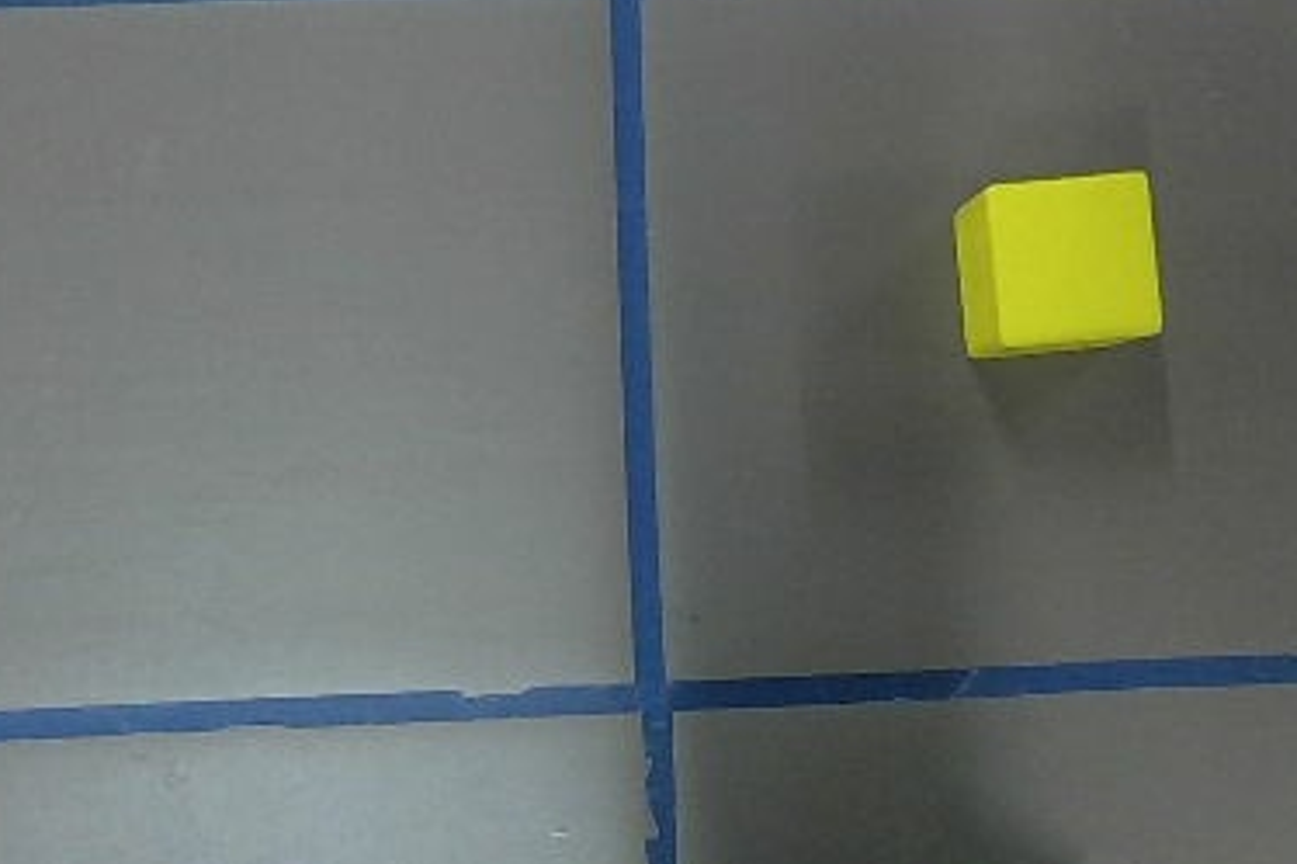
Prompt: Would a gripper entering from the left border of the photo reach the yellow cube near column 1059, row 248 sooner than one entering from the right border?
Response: no

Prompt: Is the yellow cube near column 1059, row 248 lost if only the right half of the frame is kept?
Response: no

